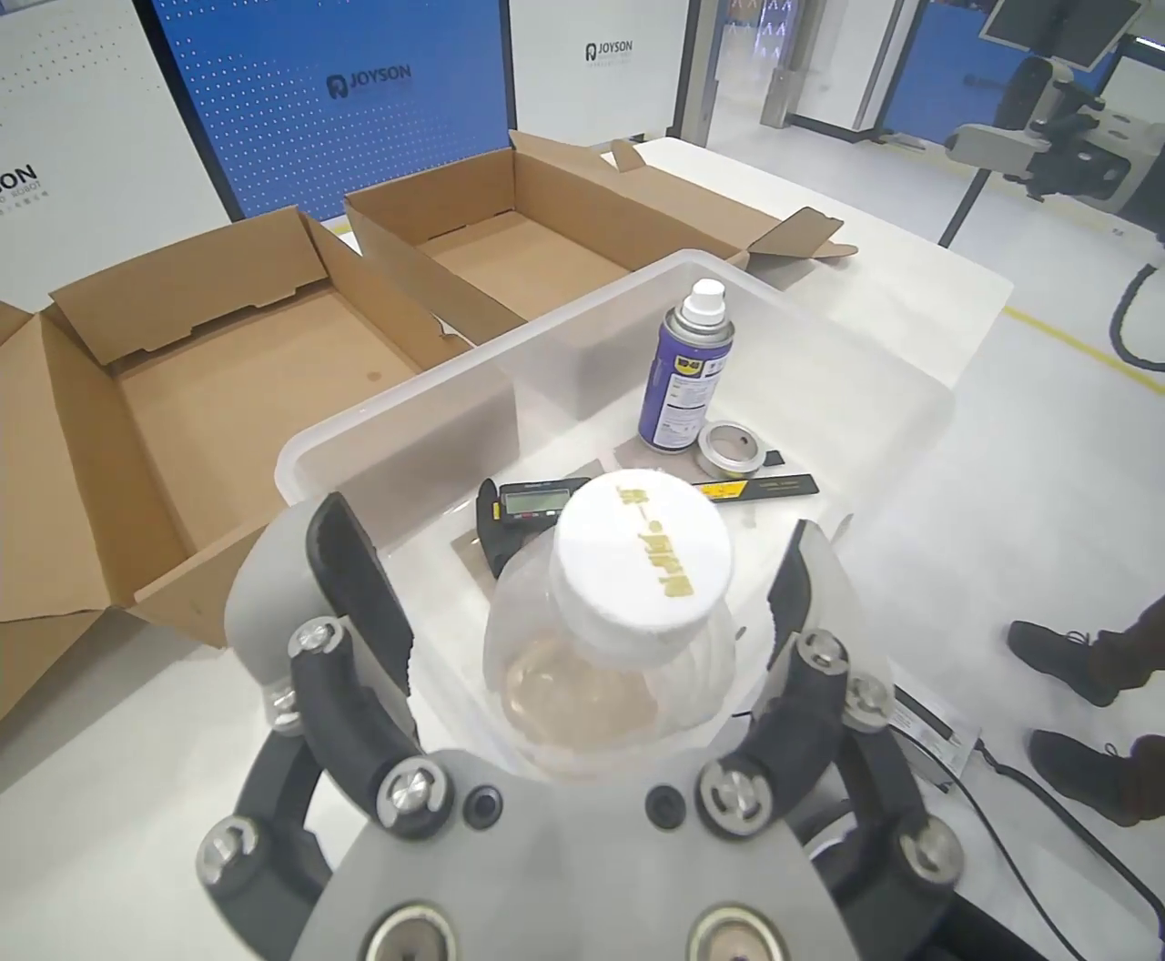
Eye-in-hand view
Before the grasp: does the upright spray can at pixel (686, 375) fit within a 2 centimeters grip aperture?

no

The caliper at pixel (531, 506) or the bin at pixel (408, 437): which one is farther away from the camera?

The caliper, by depth.

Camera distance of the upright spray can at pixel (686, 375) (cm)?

I'd say 26.1 centimeters.

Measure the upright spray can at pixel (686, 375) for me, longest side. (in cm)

I'd guess 11.6 centimeters.

